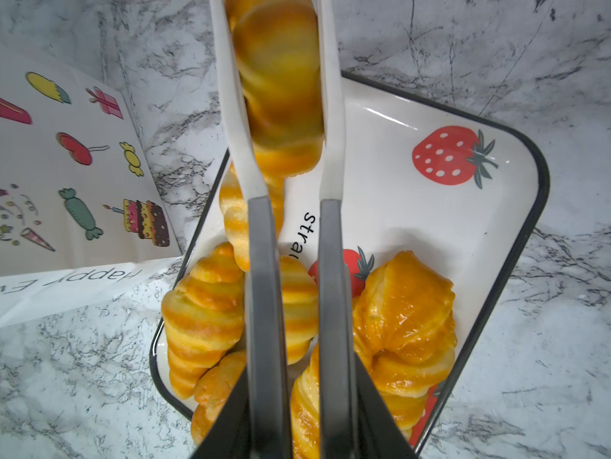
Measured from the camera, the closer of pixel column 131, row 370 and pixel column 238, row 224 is pixel column 238, row 224.
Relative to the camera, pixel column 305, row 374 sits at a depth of 22.2 centimeters.
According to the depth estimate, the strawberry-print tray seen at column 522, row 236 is 19.2 centimeters from the camera.
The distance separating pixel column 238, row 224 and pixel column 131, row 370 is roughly 23.6 centimeters.
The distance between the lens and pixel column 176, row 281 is 27.7 centimeters.
